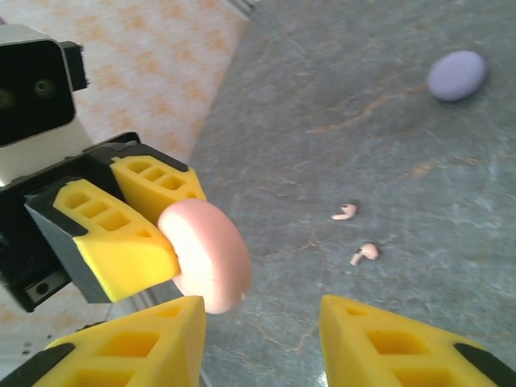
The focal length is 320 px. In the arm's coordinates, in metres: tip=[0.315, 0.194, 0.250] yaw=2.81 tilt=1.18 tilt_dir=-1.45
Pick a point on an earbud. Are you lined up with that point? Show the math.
Earbud: pixel (368, 250)
Spot straight below the gripper: (493, 347)
Offset right in the image ~ -0.080 m
Offset up in the image ~ 0.093 m
Image right, in the arm's axes = (cos(yaw), sin(yaw)) = (cos(2.81), sin(2.81)) = (-0.946, 0.326)
Image up, in the arm's axes = (-sin(yaw), cos(yaw)) = (-0.326, -0.946)
Move = offset right * image right + offset up * image up = -0.080 * (-0.946, 0.326) + 0.093 * (-0.326, -0.946) = (0.045, -0.114) m
Target = tip + move = (0.315, 0.194) + (0.045, -0.114) = (0.360, 0.080) m
Distance to move = sqrt(0.045**2 + (-0.114)**2) = 0.123 m
Lined up (within 0.02 m)? 0.123 >= 0.02, so no
